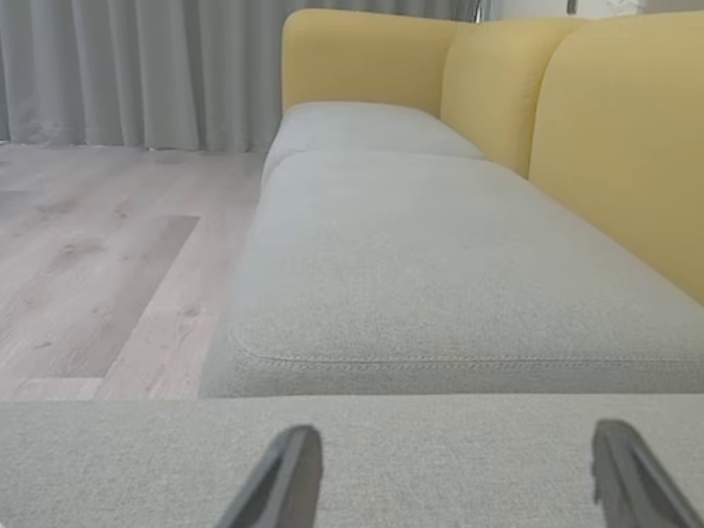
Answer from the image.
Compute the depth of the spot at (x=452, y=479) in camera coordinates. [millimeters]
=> About 354 mm
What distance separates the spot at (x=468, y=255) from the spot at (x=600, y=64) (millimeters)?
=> About 669 mm
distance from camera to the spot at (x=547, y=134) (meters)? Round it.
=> About 1.53 m
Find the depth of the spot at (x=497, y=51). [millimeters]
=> About 1975 mm
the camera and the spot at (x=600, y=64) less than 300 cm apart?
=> Yes
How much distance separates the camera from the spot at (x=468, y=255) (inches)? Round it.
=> About 32 in
